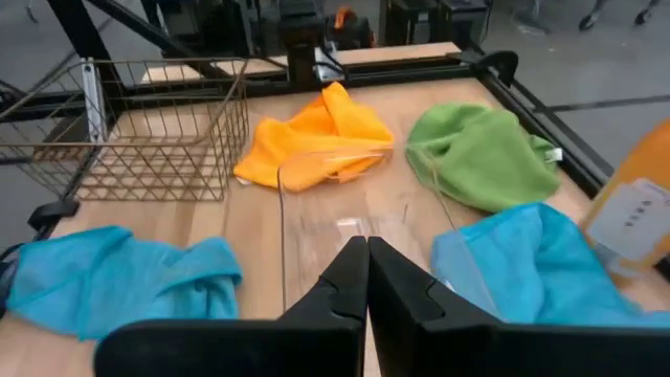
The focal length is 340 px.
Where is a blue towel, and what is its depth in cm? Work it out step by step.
Pixel: (101, 279)
Endpoints: (9, 297), (236, 262)
Size in pixels = √((236 − 9)² + (297 − 262)²) = 230 px
Physical size ≈ 24.6 cm
Distance = focal length × physical size ÷ size in pixels = 340 × 24.6 ÷ 230 = 36.4 cm
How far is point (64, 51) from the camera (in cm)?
293.0
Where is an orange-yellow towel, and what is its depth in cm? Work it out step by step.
Pixel: (336, 125)
Endpoints: (247, 179), (373, 113)
Size in pixels = √((373 − 247)² + (179 − 113)²) = 142 px
Physical size ≈ 22.4 cm
Distance = focal length × physical size ÷ size in pixels = 340 × 22.4 ÷ 142 = 53.6 cm
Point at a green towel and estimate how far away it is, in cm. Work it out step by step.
Pixel: (475, 156)
Endpoints: (415, 124), (555, 189)
Size in pixels = √((555 − 415)² + (189 − 124)²) = 154 px
Physical size ≈ 21.3 cm
Distance = focal length × physical size ÷ size in pixels = 340 × 21.3 ÷ 154 = 47.0 cm
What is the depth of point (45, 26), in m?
3.36
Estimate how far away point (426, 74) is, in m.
0.69
